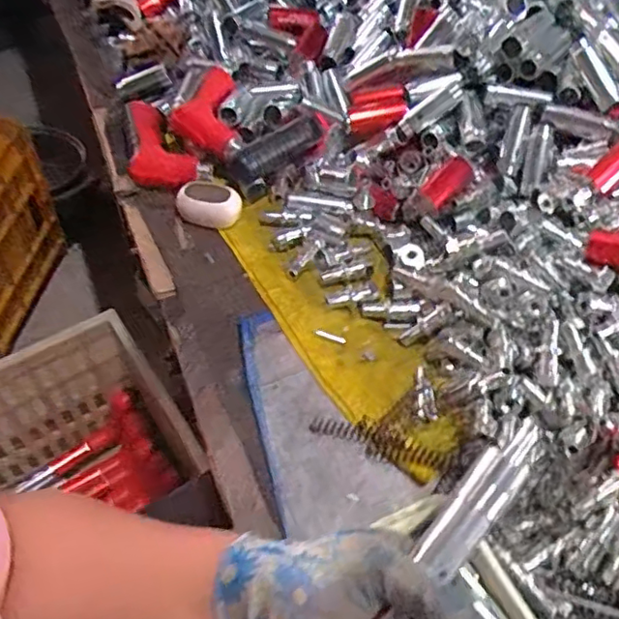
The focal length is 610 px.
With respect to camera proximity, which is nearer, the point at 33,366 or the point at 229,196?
the point at 229,196

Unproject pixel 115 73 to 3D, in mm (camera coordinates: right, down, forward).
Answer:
(-234, -286, 736)

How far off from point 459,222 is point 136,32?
1.521 feet

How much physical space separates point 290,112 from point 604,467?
17.93 inches

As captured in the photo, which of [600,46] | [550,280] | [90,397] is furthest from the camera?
[90,397]

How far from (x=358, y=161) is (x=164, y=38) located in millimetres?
301

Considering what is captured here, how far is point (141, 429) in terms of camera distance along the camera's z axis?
0.950 metres

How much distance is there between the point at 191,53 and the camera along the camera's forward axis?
0.732 metres

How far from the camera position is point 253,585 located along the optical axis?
0.326m

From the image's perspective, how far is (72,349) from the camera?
0.859 meters

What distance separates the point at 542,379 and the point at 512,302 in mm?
69

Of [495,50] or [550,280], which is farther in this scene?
[495,50]

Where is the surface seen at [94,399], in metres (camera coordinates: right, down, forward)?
(-0.362, 0.152, 1.025)

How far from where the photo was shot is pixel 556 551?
1.397 feet

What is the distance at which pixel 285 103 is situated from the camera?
68.8 cm

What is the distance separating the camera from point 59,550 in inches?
14.48

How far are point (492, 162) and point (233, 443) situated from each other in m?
0.391

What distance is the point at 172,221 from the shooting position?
61.5 cm

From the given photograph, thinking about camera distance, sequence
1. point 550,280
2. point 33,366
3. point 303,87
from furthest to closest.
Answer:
point 33,366 → point 303,87 → point 550,280

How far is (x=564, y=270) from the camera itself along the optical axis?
503 millimetres

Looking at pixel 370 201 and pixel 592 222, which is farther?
pixel 370 201

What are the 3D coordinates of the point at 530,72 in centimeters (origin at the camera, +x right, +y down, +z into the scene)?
(22.2, -23.9, 61.3)

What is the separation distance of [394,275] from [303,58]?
0.309 m
